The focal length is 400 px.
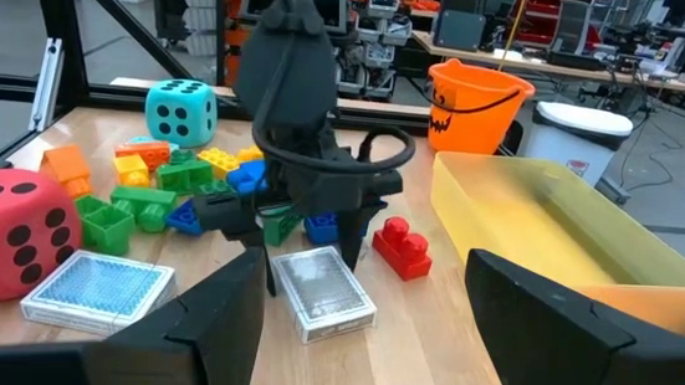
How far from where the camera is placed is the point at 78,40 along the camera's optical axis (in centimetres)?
61.0

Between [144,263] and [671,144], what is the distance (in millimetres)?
4647

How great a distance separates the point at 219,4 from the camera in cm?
232.8

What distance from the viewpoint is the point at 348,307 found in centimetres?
33.7

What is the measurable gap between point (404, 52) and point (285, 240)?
2459 millimetres

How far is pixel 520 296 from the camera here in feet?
0.266

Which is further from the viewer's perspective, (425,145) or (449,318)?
(425,145)

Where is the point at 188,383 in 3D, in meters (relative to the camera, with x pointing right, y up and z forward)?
(-0.023, -0.029, 0.060)

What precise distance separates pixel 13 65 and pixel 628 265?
11.782 ft

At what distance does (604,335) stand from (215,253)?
0.367 m

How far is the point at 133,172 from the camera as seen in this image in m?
0.442

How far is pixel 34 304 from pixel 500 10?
2.739 meters

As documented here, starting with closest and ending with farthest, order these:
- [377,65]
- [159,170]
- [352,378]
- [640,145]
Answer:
[352,378] < [159,170] < [377,65] < [640,145]

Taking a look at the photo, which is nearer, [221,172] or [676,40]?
[221,172]

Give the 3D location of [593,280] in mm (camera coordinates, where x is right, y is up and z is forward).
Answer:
(271, -95, 437)

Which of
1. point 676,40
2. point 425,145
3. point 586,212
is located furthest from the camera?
point 676,40

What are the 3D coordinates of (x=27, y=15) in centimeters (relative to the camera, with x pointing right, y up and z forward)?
(-310.9, 175.2, 385.9)

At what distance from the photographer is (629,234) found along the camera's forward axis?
0.431 meters

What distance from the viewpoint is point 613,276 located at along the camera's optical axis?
440 mm

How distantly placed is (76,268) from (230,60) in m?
2.396

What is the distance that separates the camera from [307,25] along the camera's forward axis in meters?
0.268

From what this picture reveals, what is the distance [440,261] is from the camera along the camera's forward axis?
431mm
